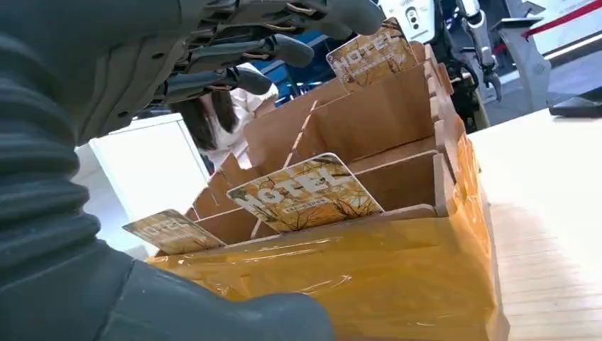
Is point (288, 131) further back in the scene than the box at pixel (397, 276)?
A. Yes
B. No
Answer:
A.
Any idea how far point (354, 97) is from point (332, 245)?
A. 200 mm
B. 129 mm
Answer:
B.
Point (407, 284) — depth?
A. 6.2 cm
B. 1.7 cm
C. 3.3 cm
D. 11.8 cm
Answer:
D.
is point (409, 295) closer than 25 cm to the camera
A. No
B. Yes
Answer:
B.
